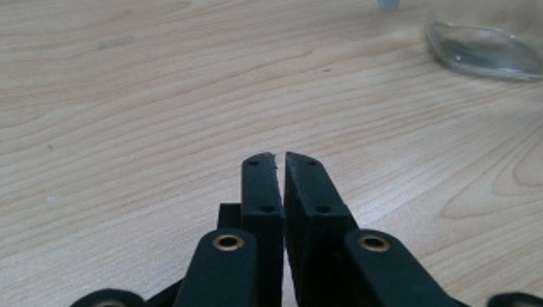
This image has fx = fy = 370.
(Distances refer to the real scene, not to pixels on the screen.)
The distance from the point at (390,301) to the point at (383,265) is 1.0 cm.
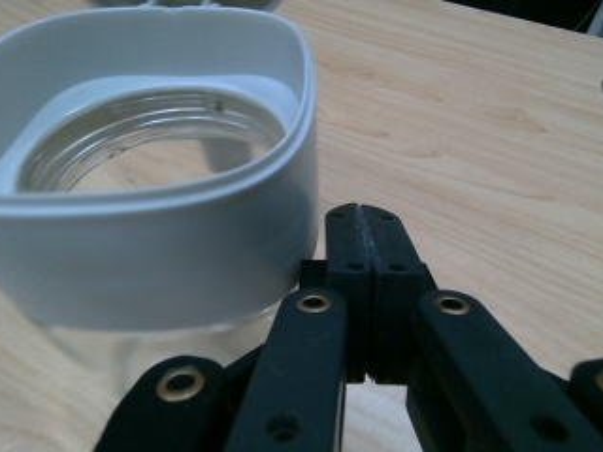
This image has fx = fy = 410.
The distance from the point at (355,66) to the point at (585,277) is 21.3 cm.
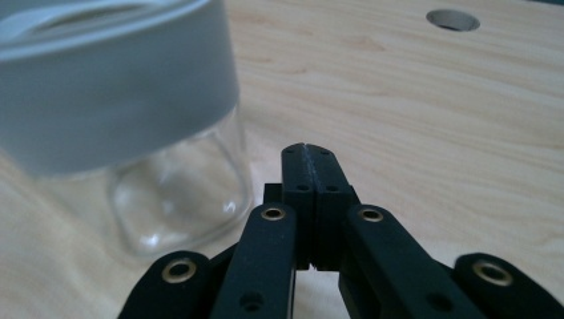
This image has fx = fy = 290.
The distance from the point at (224,154) to the point at (362,148) is 8.6 cm.
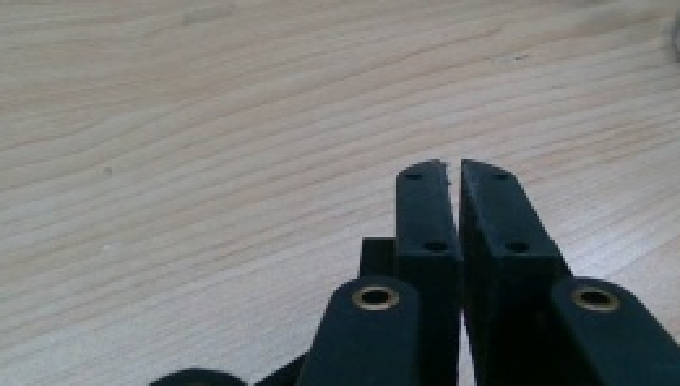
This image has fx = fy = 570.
The distance from the point at (569,303) to the point at (509,303) is 1.1 cm.
